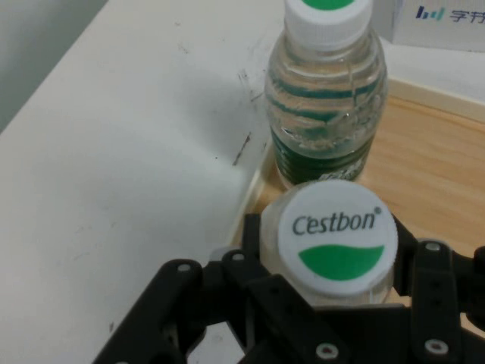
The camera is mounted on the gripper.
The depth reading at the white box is 13.3 inches.
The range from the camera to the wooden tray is 13.1 inches.
